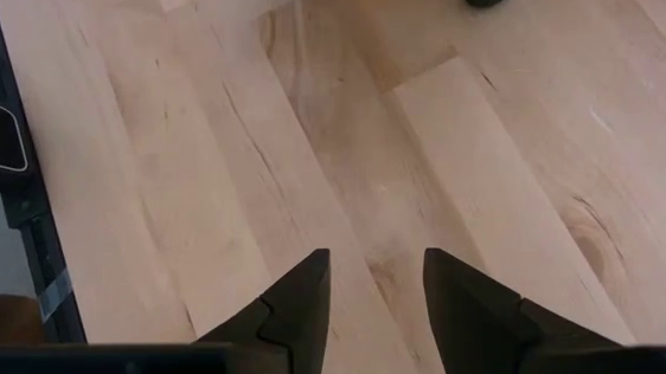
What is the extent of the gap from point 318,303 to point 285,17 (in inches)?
7.88

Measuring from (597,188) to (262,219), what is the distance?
0.554ft

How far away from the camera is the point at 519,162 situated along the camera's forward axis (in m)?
0.190

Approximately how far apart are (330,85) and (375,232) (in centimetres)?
8.6

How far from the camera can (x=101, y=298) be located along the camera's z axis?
0.690 feet

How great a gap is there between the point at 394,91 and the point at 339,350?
137 mm

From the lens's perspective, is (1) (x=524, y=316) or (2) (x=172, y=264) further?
(2) (x=172, y=264)

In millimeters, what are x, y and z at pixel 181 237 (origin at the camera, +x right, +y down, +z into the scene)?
(-82, 27, 211)

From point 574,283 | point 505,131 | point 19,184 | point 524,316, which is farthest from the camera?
point 19,184

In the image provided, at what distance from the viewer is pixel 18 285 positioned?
22.0 centimetres

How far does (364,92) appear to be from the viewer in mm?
212

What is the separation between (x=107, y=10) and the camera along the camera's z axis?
0.256 m

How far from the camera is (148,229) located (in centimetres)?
21.5

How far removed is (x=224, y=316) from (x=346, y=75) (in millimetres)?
145

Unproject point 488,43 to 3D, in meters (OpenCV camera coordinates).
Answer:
(0.085, -0.078, 0.206)

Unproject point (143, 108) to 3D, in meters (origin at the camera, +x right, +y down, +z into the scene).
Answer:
(-0.112, -0.047, 0.234)

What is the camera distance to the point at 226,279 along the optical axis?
201 millimetres

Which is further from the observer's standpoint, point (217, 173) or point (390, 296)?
point (217, 173)

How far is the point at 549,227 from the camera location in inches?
7.11

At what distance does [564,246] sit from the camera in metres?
0.177

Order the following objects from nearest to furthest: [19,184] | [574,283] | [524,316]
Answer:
[524,316]
[574,283]
[19,184]

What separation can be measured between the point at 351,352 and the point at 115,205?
6.08 inches

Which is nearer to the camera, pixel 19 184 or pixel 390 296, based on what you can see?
pixel 390 296
